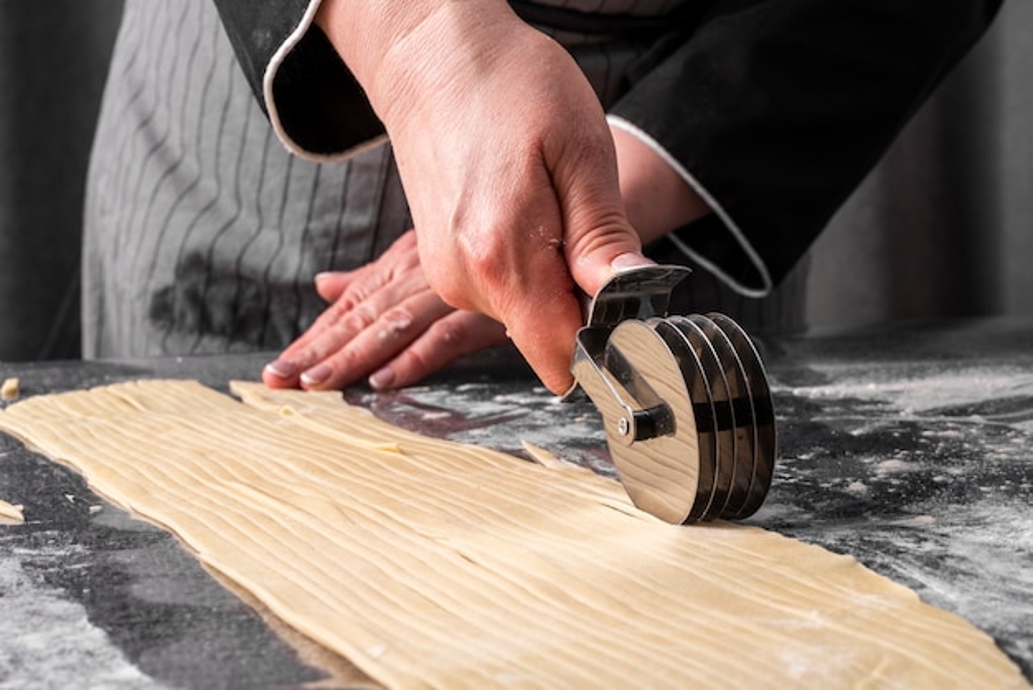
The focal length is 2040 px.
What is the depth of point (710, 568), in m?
0.638
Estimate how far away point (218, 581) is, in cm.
63.3
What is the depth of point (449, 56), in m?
0.771
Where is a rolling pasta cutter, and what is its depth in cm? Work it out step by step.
Pixel: (677, 401)
Edge pixels: (614, 276), (736, 517)
Size in the image = √((736 - 614)² + (517 - 276)²) = 270 px
Actual size ≈ 8.8 cm
Distance = focal length × actual size / size in the image = 2040 × 8.8 / 270 = 66.5 cm
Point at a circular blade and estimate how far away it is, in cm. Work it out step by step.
Pixel: (759, 415)
Edge pixels: (738, 324), (756, 510)
Size in the image = √((756 - 738)² + (510 - 324)²) = 187 px
Actual size ≈ 6.1 cm
Distance = focal length × actual size / size in the image = 2040 × 6.1 / 187 = 66.5 cm
